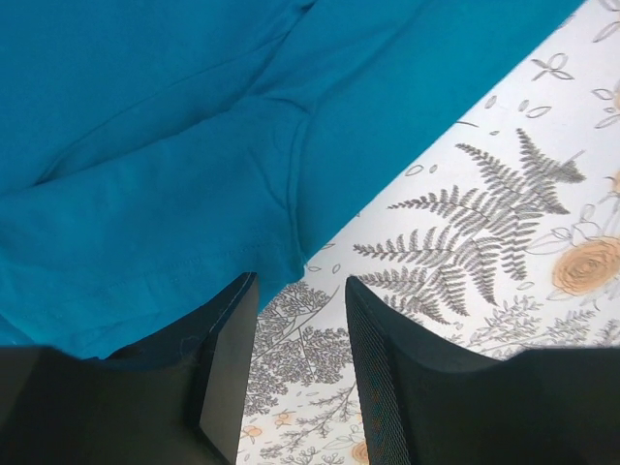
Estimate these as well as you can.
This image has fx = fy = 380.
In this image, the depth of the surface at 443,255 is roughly 0.210 metres.
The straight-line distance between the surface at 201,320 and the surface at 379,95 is 0.120 metres.
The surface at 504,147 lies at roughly 0.179 metres from the camera.
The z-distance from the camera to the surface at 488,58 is 0.156 metres.
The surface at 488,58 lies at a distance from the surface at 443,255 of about 0.100 metres.
